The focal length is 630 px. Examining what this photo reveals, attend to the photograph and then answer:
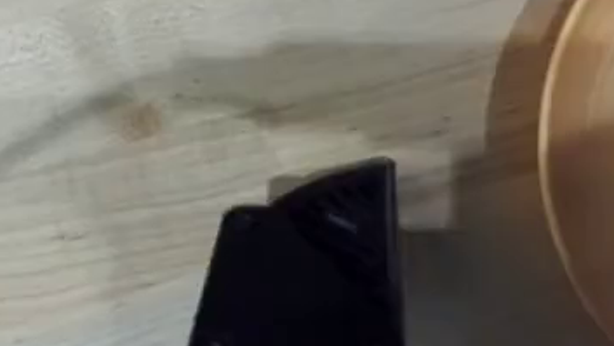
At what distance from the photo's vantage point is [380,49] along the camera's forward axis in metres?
0.207

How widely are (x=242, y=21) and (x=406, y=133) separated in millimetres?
65

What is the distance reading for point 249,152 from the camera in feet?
0.685

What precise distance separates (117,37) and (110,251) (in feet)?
0.224

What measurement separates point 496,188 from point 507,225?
1.3 centimetres

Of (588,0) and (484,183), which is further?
(484,183)

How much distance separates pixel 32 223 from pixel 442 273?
0.432ft

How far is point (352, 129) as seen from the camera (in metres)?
0.208

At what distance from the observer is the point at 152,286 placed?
210mm

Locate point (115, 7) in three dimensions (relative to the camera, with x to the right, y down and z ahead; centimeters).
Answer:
(-6.1, -5.3, 21.0)

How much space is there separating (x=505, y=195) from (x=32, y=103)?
0.510ft

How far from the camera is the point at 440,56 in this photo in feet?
0.677

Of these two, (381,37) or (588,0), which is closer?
(588,0)

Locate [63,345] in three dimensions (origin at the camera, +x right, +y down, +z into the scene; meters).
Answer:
(-0.075, 0.054, 0.211)

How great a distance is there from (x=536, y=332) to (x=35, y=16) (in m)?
0.192

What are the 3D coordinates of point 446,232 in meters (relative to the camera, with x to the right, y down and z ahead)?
(0.046, 0.020, 0.207)

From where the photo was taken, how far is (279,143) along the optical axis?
0.684 feet

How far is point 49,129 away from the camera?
21.1 cm

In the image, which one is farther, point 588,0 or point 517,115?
point 517,115

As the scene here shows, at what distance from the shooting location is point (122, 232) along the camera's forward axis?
0.210 meters

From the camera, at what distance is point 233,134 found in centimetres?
20.9
